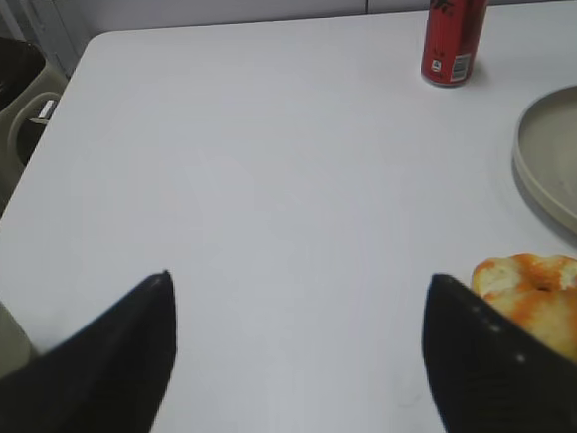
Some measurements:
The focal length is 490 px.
Does reaching the plate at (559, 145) mean moving the hand left or right?
I'm going with right.
Does the TCP fall short of the plate after 6 in along its heading? (yes/no)
Yes.
